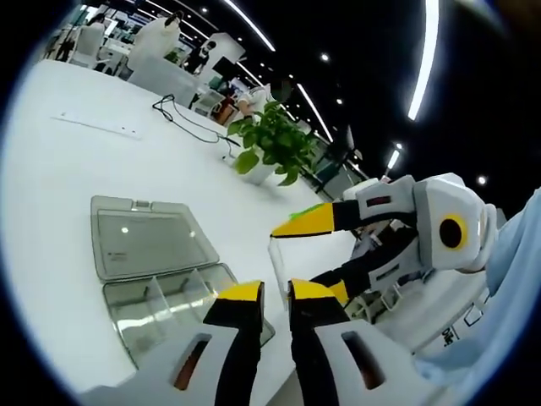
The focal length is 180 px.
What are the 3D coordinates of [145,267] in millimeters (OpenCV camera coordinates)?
(-135, 69, 142)

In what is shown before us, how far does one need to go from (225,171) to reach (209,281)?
0.43 meters

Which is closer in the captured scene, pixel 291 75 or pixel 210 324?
pixel 210 324

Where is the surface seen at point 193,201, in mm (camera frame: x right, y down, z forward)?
(-165, 0, 340)

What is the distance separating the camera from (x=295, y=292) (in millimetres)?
88

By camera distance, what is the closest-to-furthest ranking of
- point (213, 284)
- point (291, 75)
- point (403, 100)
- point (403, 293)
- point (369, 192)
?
point (369, 192) < point (213, 284) < point (403, 293) < point (403, 100) < point (291, 75)

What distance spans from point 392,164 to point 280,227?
521.4 cm

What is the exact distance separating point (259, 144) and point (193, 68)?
3.37 metres

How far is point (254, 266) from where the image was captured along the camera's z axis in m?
0.32

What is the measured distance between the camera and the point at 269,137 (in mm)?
578

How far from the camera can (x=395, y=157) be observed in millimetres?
3770

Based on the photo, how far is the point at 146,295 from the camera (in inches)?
5.26

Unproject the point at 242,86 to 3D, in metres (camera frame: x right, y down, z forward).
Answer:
(-0.923, -3.285, 4.266)

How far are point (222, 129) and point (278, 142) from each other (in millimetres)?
651

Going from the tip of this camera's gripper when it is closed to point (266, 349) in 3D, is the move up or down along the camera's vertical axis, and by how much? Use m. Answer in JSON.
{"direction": "down", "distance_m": 0.149}

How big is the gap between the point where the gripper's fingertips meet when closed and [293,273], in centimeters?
30.4

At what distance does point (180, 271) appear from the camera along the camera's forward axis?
163 millimetres

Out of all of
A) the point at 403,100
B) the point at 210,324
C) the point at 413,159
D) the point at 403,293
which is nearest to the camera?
the point at 210,324

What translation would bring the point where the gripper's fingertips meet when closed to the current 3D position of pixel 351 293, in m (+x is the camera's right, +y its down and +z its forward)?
(0.059, 0.016, 0.006)

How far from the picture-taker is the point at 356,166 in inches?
199.49

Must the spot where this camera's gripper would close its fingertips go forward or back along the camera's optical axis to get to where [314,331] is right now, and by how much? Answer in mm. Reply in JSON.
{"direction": "back", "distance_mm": 59}

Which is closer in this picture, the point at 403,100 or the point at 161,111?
the point at 161,111

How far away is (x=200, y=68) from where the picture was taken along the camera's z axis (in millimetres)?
2552

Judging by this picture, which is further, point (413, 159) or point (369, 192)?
point (413, 159)

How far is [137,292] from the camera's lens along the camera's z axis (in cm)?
12.2

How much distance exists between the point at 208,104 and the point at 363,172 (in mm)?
4676

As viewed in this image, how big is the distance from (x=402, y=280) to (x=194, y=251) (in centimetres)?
315.0
